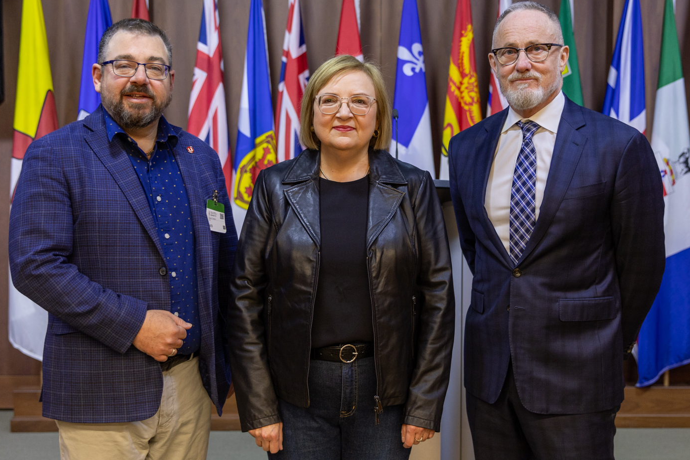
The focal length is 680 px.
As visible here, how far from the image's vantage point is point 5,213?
161 inches

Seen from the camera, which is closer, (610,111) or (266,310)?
(266,310)

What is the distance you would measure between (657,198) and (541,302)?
425mm

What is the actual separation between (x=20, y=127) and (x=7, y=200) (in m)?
0.51

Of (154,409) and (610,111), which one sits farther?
(610,111)

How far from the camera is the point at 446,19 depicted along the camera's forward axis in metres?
3.94

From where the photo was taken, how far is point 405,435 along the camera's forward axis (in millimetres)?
1691

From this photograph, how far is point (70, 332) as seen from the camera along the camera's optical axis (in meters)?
1.78

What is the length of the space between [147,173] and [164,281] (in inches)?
11.6

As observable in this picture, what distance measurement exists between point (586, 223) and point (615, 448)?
7.28 ft

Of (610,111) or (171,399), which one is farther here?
(610,111)

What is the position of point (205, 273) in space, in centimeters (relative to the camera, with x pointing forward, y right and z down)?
(186, -37, 12)

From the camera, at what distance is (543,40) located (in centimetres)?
180

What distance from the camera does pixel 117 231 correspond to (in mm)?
1748

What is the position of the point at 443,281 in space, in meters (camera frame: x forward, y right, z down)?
(1.70, 0.25, 0.13)

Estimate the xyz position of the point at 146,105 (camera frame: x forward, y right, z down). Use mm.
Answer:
(1793, -516, -327)

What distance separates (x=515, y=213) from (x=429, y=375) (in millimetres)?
477

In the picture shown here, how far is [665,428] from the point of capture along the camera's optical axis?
12.2 ft

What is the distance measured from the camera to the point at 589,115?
1817 millimetres

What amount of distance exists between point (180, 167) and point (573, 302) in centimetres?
112

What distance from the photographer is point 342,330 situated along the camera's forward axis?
163cm
